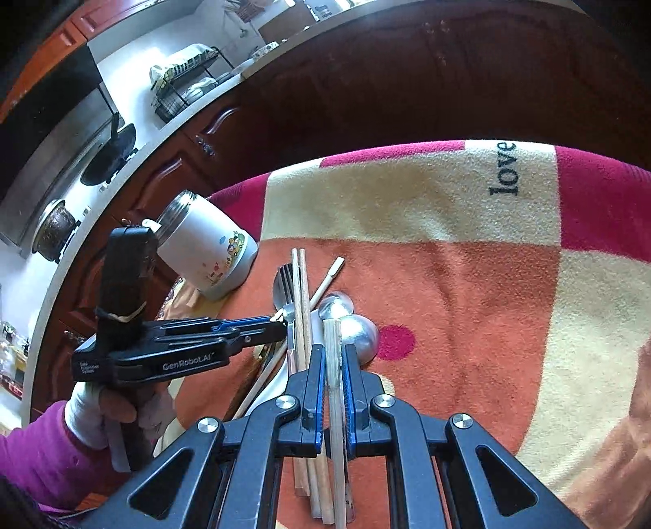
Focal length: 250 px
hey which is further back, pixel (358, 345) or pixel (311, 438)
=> Pixel (358, 345).
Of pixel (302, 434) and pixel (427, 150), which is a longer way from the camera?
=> Pixel (427, 150).
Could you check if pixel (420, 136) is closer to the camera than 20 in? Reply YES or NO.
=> NO.
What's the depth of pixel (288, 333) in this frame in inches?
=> Approximately 8.4 in.
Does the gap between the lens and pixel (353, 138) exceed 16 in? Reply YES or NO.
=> YES.
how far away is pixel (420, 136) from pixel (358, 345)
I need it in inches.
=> Approximately 35.4 in.
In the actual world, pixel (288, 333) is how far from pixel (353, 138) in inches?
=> Approximately 38.2 in.
